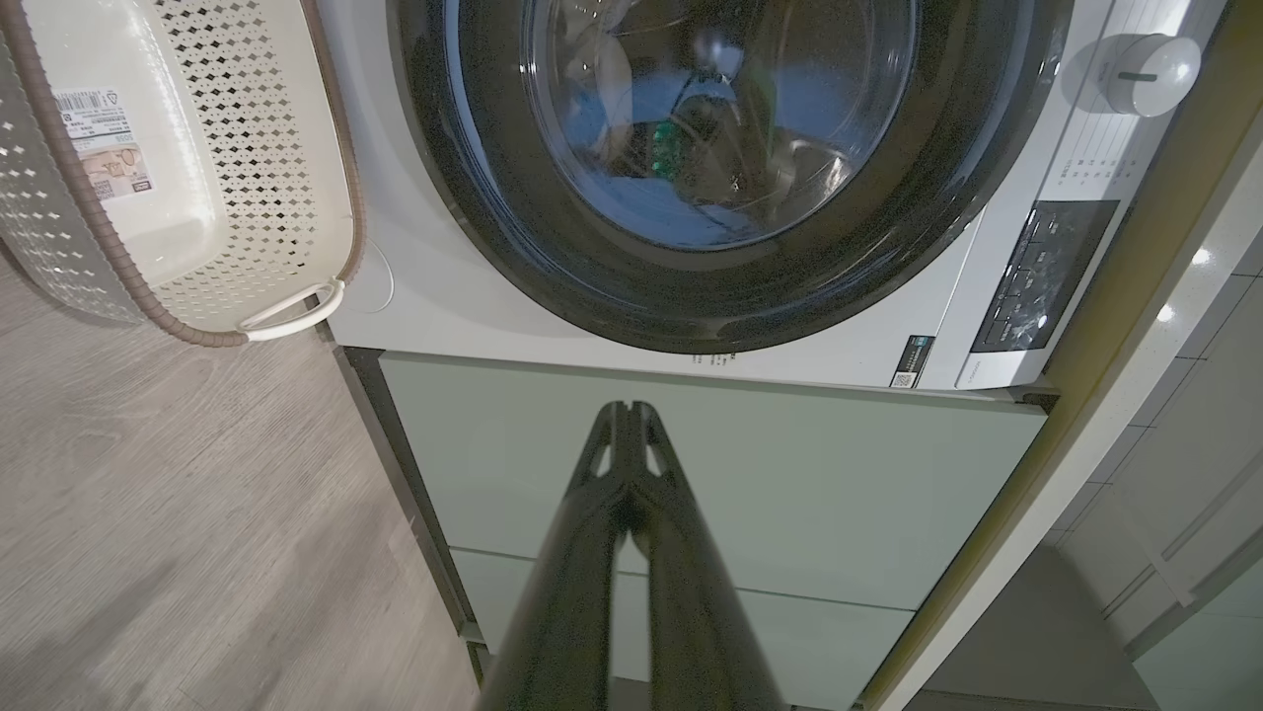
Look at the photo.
the door depth estimate	463 mm
max dimension of the dark control panel	144 mm
camera-nearest of the basket and the white knob	the white knob
the dark control panel z-depth	417 mm
